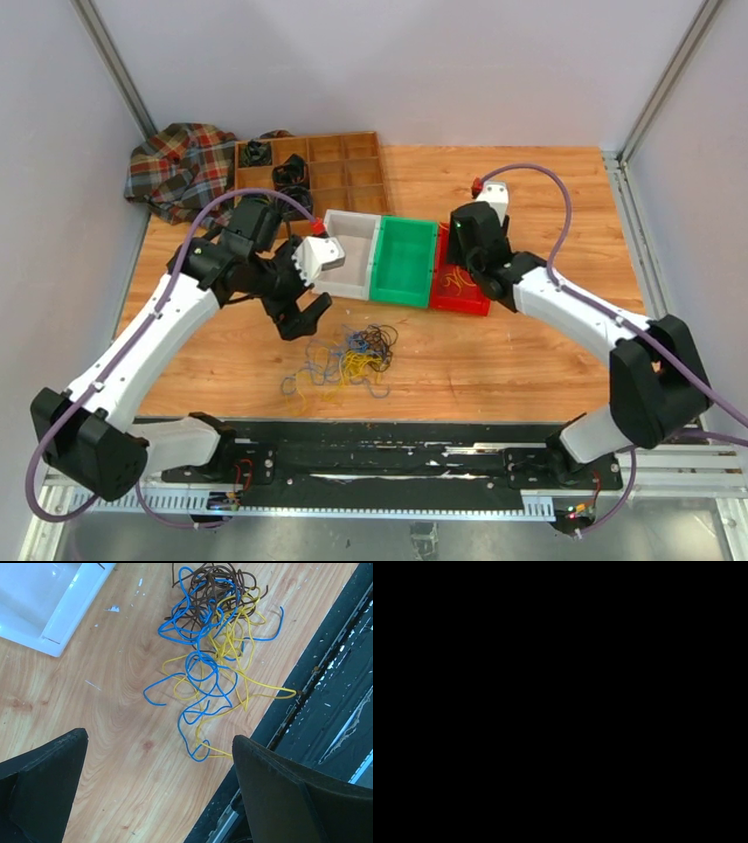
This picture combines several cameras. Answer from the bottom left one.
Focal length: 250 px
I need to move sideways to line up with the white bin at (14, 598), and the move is 168 millimetres to the left.
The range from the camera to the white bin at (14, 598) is 282 millimetres.
